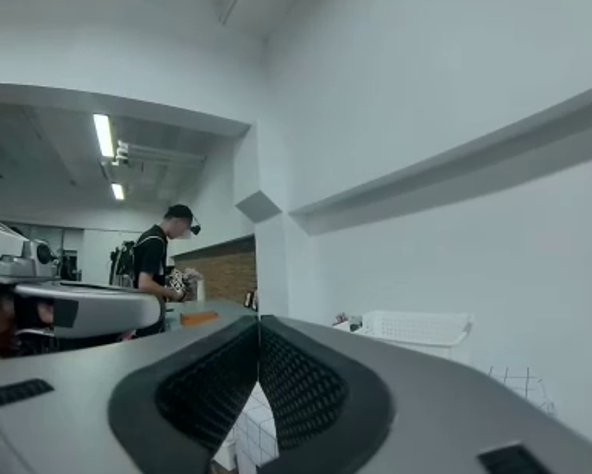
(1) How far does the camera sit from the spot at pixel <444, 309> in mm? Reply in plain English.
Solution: Its depth is about 902 millimeters.
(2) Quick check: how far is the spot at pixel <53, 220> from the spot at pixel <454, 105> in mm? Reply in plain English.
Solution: The distance is about 7426 millimeters.
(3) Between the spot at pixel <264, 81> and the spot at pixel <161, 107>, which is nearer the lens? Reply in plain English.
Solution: The spot at pixel <161, 107>, by the look of it.
